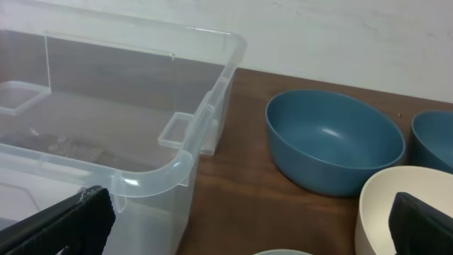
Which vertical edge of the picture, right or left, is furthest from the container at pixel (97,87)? right
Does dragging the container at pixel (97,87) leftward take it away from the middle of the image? yes
